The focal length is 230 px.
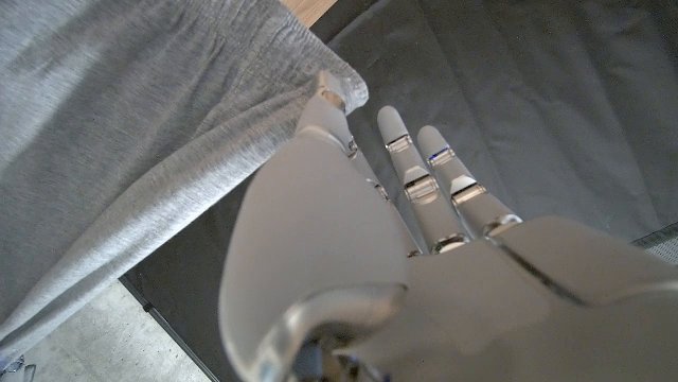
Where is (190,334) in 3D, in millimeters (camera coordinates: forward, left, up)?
(837, 533, -434)

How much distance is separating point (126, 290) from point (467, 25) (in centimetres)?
132.2

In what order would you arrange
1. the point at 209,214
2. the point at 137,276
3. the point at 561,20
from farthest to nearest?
1. the point at 137,276
2. the point at 209,214
3. the point at 561,20

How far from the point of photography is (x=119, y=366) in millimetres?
777

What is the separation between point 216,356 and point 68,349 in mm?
410

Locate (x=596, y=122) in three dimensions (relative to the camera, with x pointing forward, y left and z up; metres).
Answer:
(0.517, -0.567, 0.161)

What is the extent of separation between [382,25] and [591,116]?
0.49 m

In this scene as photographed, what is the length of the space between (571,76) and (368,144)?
0.45m

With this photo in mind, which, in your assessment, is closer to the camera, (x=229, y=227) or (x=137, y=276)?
(x=229, y=227)

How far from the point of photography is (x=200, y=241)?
2.362 feet

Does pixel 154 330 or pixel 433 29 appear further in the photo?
pixel 154 330

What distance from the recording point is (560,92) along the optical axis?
51.2 cm

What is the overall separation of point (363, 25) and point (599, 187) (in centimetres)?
64.4

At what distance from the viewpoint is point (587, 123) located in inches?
20.48

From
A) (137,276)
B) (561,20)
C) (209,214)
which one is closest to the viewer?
(561,20)

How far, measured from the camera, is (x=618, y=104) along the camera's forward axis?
0.50 metres

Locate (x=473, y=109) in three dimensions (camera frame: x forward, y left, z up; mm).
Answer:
(541, -307, 195)

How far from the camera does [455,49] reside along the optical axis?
0.52 meters

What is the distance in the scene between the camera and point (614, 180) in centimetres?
54.0

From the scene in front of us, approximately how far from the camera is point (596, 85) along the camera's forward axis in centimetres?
50.0

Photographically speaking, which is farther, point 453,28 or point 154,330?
point 154,330

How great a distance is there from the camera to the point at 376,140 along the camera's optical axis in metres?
0.58

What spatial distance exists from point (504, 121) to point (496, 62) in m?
0.12
